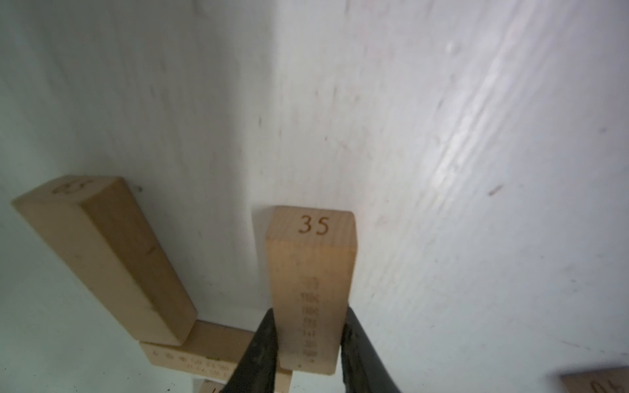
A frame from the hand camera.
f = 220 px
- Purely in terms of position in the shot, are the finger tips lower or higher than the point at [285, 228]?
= lower
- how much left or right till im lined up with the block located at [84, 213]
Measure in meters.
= 0.063 to the left
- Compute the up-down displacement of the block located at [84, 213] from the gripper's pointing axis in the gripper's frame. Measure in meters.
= 0.056 up
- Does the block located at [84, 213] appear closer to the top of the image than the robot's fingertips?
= yes
